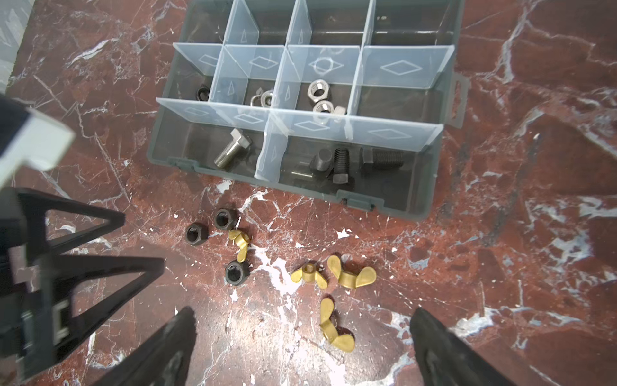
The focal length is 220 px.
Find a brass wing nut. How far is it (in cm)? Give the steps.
Location: (350, 280)
Edges: (328, 267), (373, 282)
Span in pixels = sqrt((373 - 328)^2 + (282 - 267)^2) = 47 px
Actual span ≈ 4.5 cm
Distance = focal length * actual span / span in pixels = 220 * 4.5 / 47 = 21.1 cm
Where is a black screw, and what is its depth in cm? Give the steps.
Location: (376, 158)
Edges: (360, 159), (403, 159)
Span in pixels = 403 - 360 = 43 px
Actual span ≈ 4.3 cm
Distance = focal length * actual span / span in pixels = 220 * 4.3 / 43 = 22.0 cm
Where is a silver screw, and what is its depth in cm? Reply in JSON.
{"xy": [241, 141], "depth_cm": 25.3}
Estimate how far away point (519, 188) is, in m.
0.197
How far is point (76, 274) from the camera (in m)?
0.135
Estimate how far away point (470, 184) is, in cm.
20.7
